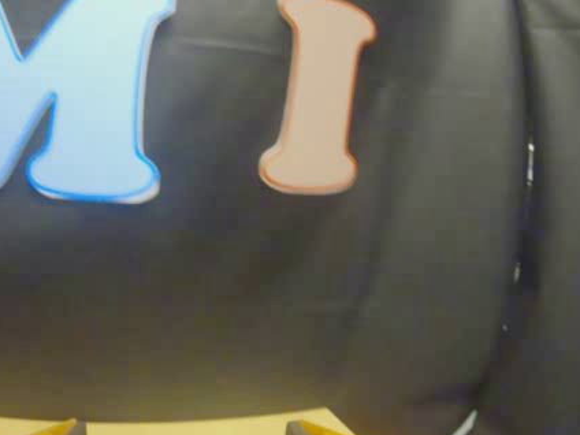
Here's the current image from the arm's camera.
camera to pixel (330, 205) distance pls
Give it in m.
~0.63 meters

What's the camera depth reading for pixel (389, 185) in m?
~0.67 meters

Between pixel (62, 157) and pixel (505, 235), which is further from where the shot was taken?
pixel (505, 235)

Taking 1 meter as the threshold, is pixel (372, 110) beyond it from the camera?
no

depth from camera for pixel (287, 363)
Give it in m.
~0.65 meters

